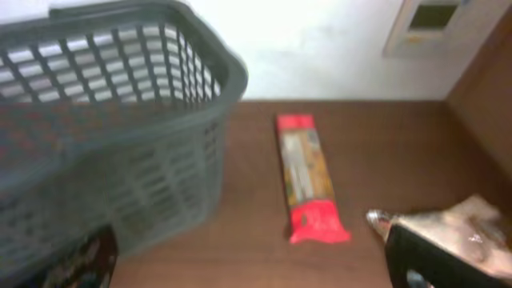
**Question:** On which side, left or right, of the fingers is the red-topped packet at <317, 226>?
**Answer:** From what I can see, right.

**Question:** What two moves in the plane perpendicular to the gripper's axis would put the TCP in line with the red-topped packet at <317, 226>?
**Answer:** You'd move 10.0 centimetres right and 22.2 centimetres down.

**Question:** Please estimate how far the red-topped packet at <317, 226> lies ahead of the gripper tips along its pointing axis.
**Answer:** It's 25.0 centimetres.

